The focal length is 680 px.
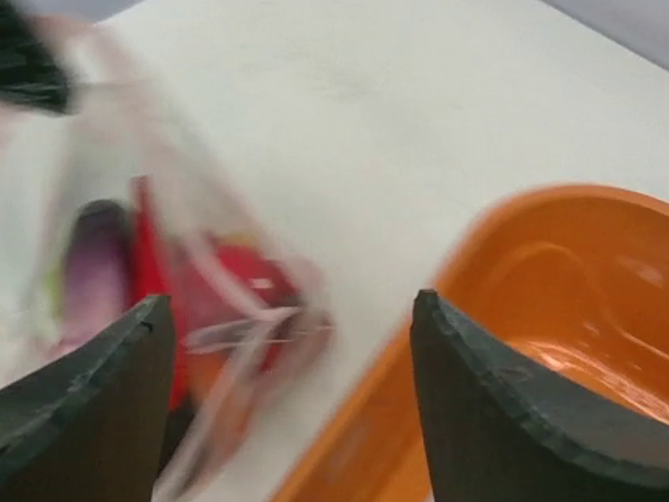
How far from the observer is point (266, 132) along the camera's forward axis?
60.6 cm

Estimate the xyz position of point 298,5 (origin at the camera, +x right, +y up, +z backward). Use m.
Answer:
(-0.041, 0.262, -0.704)

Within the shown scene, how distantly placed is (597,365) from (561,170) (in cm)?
18.6

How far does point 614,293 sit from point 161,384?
1.099 feet

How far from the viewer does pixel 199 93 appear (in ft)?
2.084

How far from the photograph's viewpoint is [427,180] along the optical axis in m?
0.570

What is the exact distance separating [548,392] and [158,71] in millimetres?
630

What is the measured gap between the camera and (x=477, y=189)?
563 mm

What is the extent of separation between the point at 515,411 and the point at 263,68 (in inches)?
23.95

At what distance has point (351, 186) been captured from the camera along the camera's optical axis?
0.568 meters

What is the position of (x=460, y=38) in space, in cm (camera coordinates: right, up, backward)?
(12.2, 21.2, -66.8)

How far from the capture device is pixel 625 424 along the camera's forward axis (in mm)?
81

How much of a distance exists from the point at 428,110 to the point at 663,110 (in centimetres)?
20.5

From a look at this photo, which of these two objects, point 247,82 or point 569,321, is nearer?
point 569,321

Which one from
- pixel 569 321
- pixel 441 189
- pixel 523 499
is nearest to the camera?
pixel 523 499

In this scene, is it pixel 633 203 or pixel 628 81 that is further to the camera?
pixel 628 81

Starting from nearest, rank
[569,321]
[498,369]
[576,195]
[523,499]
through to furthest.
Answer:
[523,499] < [498,369] < [576,195] < [569,321]

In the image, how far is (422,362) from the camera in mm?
135

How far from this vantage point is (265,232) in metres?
0.545

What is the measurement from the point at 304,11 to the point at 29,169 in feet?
1.052

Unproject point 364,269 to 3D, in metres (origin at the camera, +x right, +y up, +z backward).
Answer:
(0.020, -0.012, -0.522)

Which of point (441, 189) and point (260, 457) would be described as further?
point (441, 189)

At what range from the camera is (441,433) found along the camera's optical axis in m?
0.120
